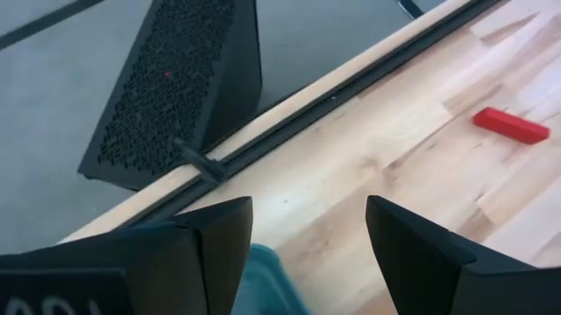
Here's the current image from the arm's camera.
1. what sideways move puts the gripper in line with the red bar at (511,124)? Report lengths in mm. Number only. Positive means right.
+262
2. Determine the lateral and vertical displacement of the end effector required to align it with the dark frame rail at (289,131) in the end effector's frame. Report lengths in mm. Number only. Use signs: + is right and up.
[-4, -28]
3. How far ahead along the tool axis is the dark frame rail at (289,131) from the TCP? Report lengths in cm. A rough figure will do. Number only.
23
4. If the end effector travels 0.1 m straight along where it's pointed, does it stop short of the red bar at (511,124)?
Yep
